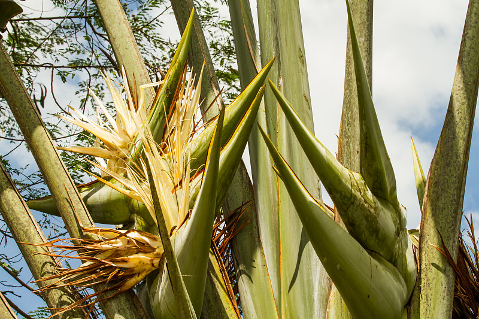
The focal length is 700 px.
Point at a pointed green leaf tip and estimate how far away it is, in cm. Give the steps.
Position in the image: (357, 201)
Endpoints: (269, 81), (415, 280)
Span in the image = sqrt((415 - 269)**2 + (280 - 81)**2) = 247 px
Physical span ~ 38.0 cm
Distance = focal length * physical span / span in the image = 700 * 38.0 / 247 = 107.7 cm
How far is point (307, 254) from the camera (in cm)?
131.5
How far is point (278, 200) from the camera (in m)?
1.413
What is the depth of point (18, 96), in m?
1.229
